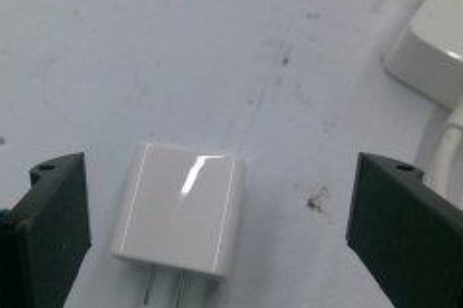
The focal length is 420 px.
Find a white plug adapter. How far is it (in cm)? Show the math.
Position in the image: (177, 222)
Edge pixels: (120, 219), (236, 236)
Size in pixels = √((236 - 120)² + (236 - 219)²) = 117 px
Real size ≈ 4.6 cm
Depth = focal length × real size / size in pixels = 420 × 4.6 / 117 = 16.5 cm
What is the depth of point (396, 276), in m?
0.092
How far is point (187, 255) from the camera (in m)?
0.158
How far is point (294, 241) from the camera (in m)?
0.184
